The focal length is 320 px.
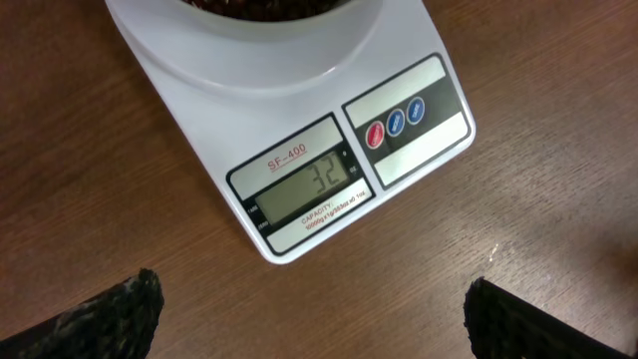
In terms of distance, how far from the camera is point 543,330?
0.067 meters

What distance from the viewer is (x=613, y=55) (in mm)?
237

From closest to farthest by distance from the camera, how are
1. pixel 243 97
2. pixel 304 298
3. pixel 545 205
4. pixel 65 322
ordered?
pixel 65 322
pixel 243 97
pixel 304 298
pixel 545 205

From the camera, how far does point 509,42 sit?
0.725 feet

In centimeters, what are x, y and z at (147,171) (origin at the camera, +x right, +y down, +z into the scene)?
(-9.8, -0.5, 18.2)

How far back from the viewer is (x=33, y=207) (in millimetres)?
172

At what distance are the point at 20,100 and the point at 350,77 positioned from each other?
0.176 m

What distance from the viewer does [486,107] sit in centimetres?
21.9

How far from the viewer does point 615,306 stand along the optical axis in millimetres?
244

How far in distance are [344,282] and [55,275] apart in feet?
0.535

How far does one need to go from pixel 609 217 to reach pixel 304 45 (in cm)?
25.7

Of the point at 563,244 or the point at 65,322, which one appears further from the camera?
the point at 563,244

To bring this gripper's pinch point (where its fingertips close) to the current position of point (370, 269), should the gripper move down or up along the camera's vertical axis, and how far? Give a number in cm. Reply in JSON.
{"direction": "down", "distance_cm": 2.3}

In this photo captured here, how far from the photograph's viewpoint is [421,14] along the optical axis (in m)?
0.185

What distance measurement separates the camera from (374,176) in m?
0.189

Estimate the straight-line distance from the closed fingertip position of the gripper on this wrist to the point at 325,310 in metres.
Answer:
0.118

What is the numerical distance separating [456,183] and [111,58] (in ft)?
0.728

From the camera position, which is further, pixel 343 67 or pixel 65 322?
pixel 343 67

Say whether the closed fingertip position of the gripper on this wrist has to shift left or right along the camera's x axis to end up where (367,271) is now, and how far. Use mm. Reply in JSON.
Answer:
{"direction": "right", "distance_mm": 31}

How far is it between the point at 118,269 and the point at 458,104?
22.0 centimetres

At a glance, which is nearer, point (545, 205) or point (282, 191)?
point (282, 191)

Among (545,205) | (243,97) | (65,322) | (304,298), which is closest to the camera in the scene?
(65,322)

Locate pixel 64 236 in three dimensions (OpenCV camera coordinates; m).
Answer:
(-0.140, 0.031, 0.175)

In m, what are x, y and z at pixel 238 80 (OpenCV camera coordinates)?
(-0.039, -0.048, 0.156)

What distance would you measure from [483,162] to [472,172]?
1.1 centimetres

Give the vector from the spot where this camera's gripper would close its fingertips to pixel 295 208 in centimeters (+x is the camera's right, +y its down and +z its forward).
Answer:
(-1.3, -1.8, 8.5)

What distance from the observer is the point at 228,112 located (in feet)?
0.545
